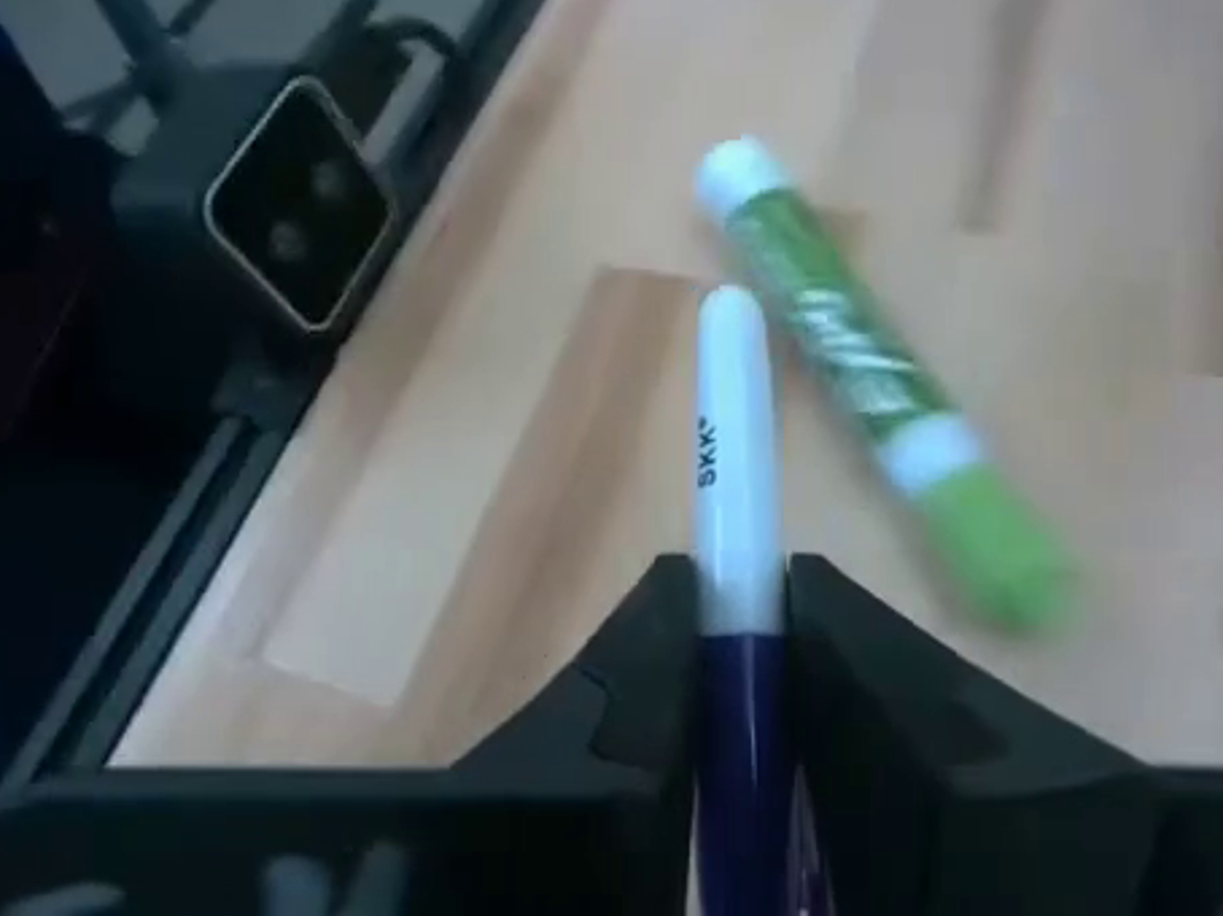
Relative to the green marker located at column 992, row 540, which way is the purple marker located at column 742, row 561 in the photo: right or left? left
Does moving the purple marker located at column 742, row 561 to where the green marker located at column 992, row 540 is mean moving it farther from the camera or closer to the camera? farther
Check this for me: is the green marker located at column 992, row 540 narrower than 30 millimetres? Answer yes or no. yes
